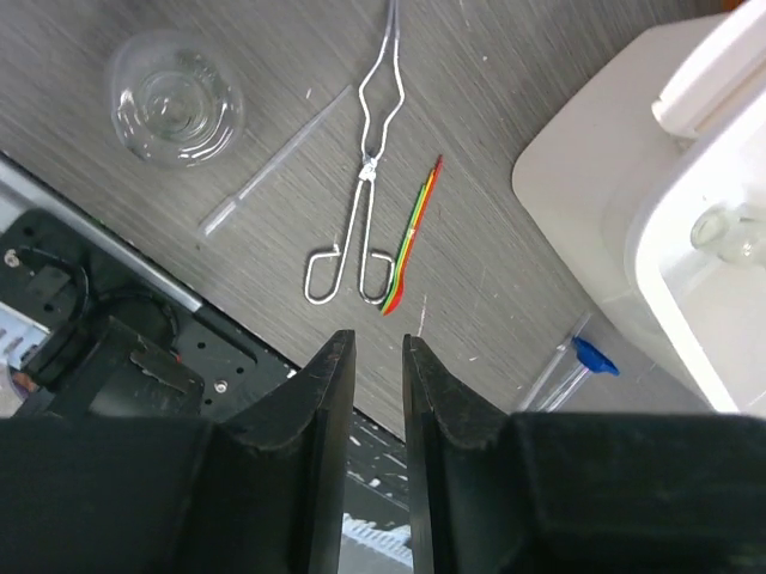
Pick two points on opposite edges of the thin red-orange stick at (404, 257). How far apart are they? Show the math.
Real size ≈ 13.4 cm
Opposite edges: (387, 315), (433, 165)
Apparent size = √((433 − 387)² + (315 − 165)²) = 157 px
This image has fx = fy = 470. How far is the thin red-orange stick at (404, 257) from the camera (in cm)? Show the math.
Depth = focal length × real size / apparent size = 470 × 13.4 / 157 = 40.1 cm
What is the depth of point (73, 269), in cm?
32.8
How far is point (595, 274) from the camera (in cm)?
37.5
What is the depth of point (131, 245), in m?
0.343
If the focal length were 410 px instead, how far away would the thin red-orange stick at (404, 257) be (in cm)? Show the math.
Depth = focal length × real size / apparent size = 410 × 13.4 / 157 = 35.0 cm
